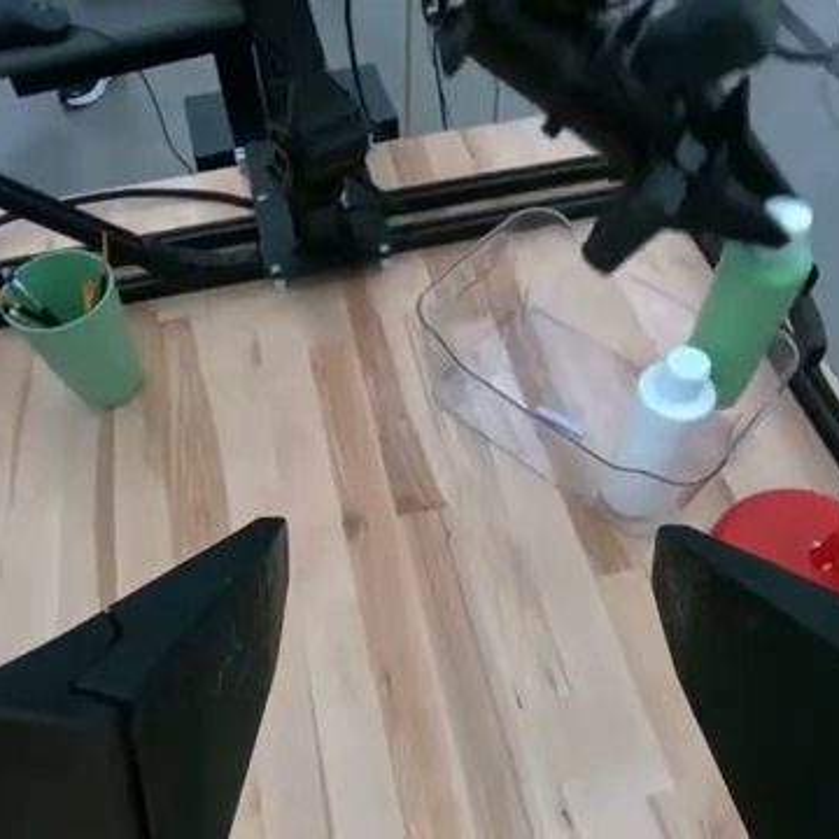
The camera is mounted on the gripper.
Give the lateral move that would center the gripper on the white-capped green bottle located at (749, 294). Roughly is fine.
Right 20 centimetres
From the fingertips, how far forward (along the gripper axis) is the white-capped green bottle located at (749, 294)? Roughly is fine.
35 centimetres
